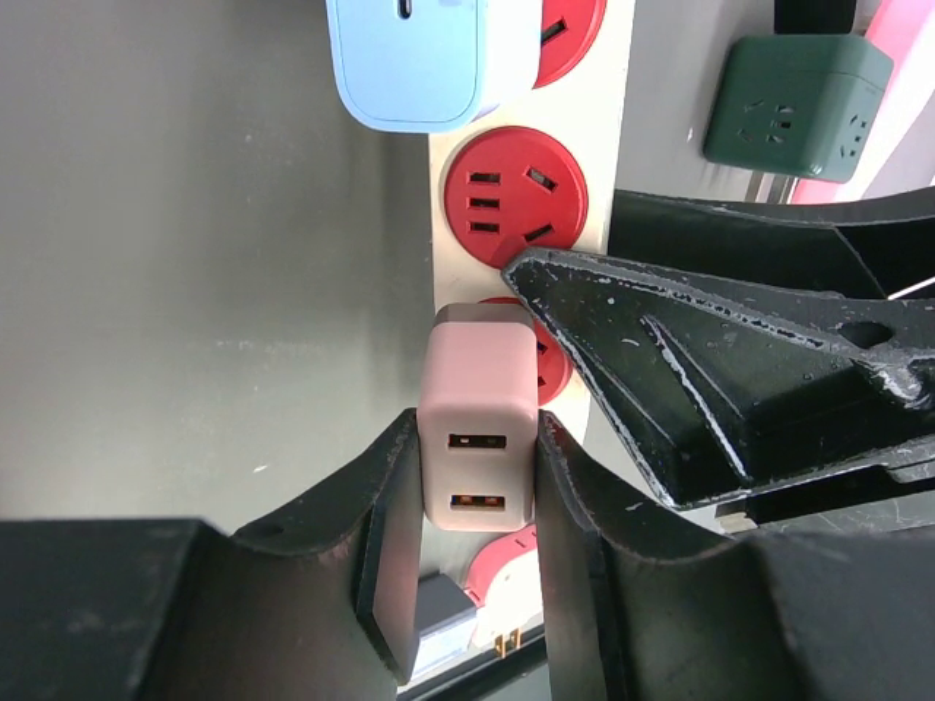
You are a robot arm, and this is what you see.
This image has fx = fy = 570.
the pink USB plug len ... 56 mm.
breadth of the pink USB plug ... 25 mm.
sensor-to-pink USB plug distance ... 120 mm.
